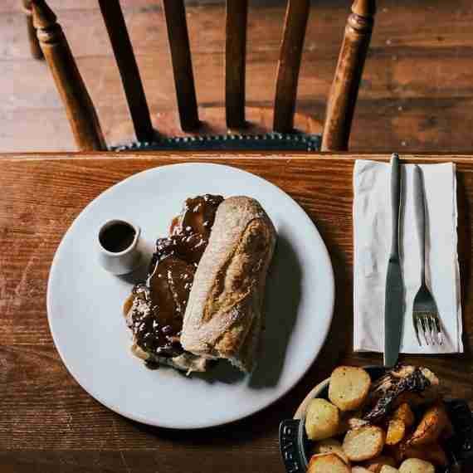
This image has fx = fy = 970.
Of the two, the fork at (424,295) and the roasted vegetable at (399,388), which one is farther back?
The fork
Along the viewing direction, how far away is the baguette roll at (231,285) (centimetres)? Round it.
98 centimetres
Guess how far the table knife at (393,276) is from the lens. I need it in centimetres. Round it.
104 centimetres
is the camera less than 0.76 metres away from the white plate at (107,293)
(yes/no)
No
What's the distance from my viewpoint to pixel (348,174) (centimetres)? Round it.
110 centimetres
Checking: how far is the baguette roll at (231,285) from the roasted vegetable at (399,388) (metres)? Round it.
0.21 metres
